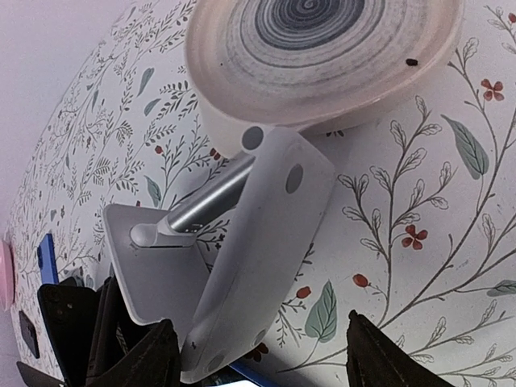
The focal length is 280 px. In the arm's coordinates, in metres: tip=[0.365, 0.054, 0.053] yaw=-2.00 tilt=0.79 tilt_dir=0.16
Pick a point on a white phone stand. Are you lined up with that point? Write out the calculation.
White phone stand: at (258, 242)
Where the gripper would land if it went straight down: (306, 306)
Offset right in the picture ≈ 0.004 m
Offset up in the picture ≈ 0.034 m
Picture right, in the arm's axes = (cos(yaw), sin(yaw)) = (cos(-2.00), sin(-2.00)) = (-0.416, -0.909)
Picture up, in the arm's axes = (-sin(yaw), cos(yaw)) = (0.909, -0.416)
Move = offset right × picture right + offset up × picture up = 0.004 × (-0.416, -0.909) + 0.034 × (0.909, -0.416) = (0.029, -0.018) m
Target = tip + move = (0.365, 0.054) + (0.029, -0.018) = (0.394, 0.036) m
Length of the move = √(0.029² + (-0.018)²) = 0.034 m
Lined up (within 0.02 m)? 0.034 ≥ 0.02, so no
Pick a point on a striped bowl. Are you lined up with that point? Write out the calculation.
Striped bowl: at (322, 48)
Where the gripper would land if it went straight down: (306, 306)
Offset right in the picture ≈ 0.023 m
Offset up in the picture ≈ 0.138 m
Picture right, in the arm's axes = (cos(yaw), sin(yaw)) = (cos(-2.00), sin(-2.00)) = (-0.416, -0.909)
Picture up, in the arm's axes = (-sin(yaw), cos(yaw)) = (0.909, -0.416)
Move = offset right × picture right + offset up × picture up = 0.023 × (-0.416, -0.909) + 0.138 × (0.909, -0.416) = (0.116, -0.078) m
Target = tip + move = (0.365, 0.054) + (0.116, -0.078) = (0.481, -0.024) m
Length of the move = √(0.116² + (-0.078)²) = 0.140 m
Lined up (within 0.02 m)? 0.140 ≥ 0.02, so no
